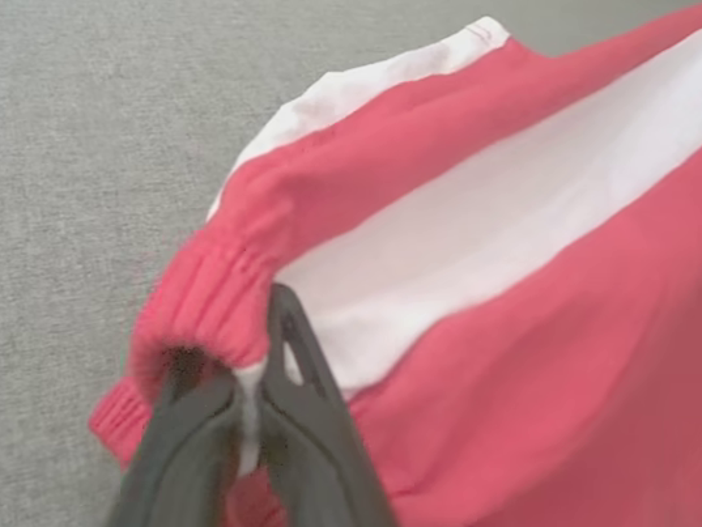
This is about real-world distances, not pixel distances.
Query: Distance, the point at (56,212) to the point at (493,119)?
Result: 13.9 centimeters
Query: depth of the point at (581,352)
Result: 14.1 centimeters
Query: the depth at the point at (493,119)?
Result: 16.3 centimeters
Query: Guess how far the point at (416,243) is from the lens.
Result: 14.1 centimeters
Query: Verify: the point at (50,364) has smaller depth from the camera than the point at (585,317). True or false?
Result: False
